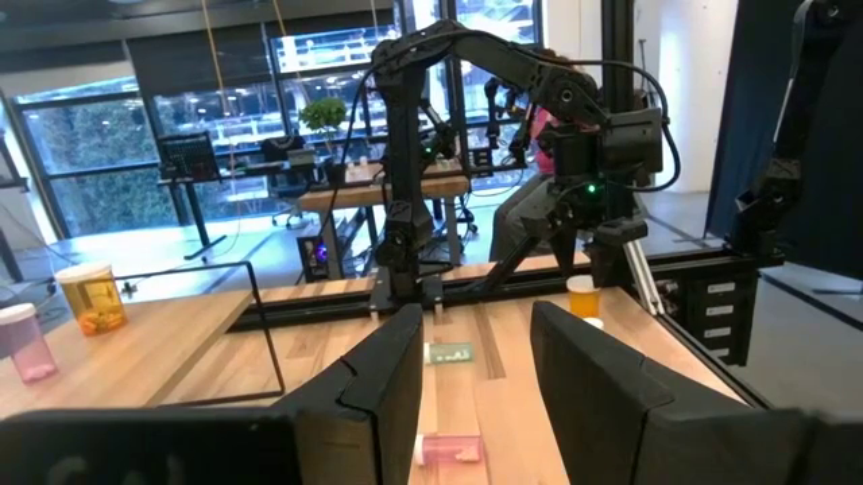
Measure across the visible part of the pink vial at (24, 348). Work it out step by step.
Physical span ≈ 6.3 cm
Endpoints: (10, 307), (36, 380)
Span in pixels = √((36 - 10)² + (380 - 307)²) = 77 px
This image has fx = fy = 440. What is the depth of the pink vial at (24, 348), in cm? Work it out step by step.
Depth = focal length × physical span / span in pixels = 440 × 6.3 / 77 = 36.0 cm
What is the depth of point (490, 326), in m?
0.66
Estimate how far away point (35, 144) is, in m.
4.04
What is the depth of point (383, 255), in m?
0.72
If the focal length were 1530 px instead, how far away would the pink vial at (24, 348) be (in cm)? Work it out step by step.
Depth = focal length × physical span / span in pixels = 1530 × 6.3 / 77 = 125.2 cm
